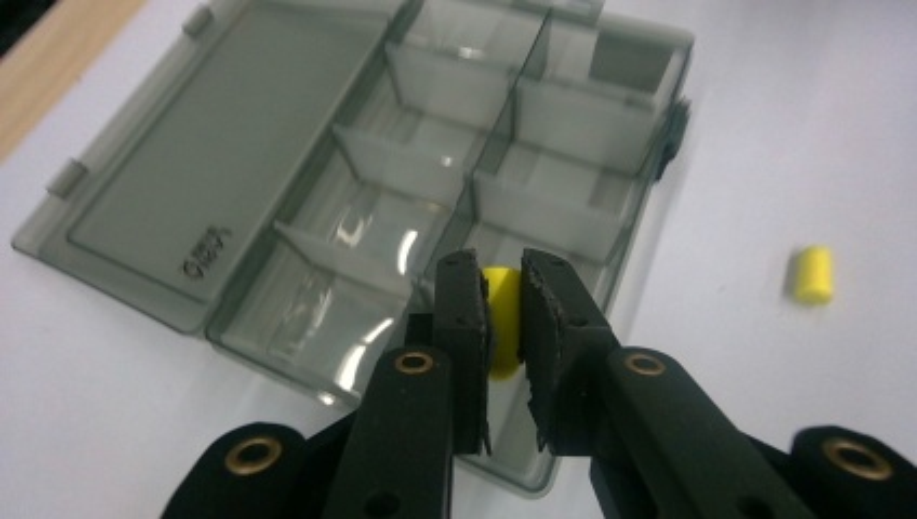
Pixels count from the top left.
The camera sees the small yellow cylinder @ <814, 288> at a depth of 18.8 cm.
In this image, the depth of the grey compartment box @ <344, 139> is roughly 20.1 cm.
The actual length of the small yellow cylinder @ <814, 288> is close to 2.4 cm.
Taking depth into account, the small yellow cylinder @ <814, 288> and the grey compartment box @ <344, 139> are 20.3 cm apart.
